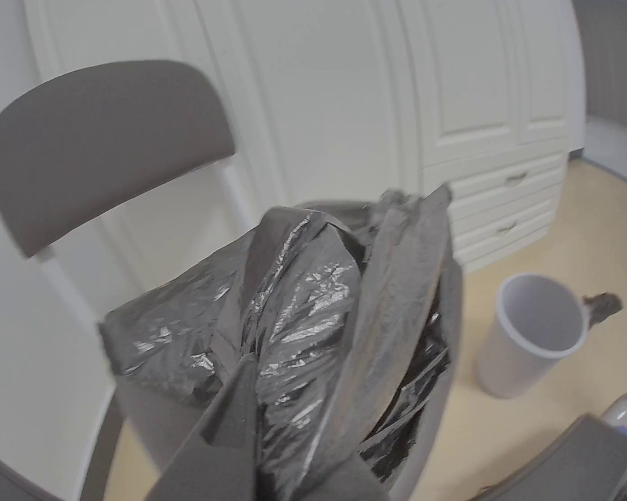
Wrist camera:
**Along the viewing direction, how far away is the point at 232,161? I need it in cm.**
44.3 cm

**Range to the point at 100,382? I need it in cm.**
47.1 cm

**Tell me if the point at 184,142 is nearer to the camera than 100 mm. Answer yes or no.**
No

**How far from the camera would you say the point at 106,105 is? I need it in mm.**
193 mm

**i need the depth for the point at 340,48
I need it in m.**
0.370 m

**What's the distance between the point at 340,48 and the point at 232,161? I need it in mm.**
320 mm

